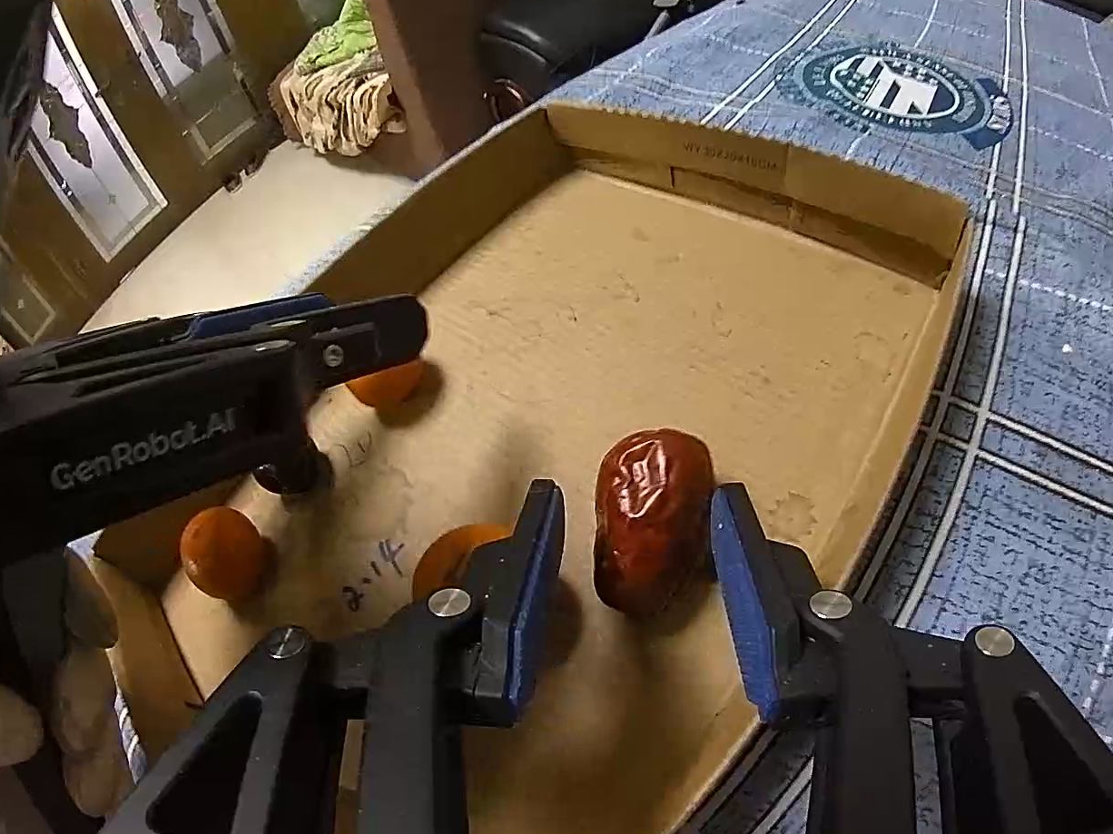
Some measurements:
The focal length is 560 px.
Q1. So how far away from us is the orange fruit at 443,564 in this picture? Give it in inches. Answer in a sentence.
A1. I'd estimate 4.9 inches.

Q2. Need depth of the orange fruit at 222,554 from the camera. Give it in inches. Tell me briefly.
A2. About 5.4 inches from the camera.

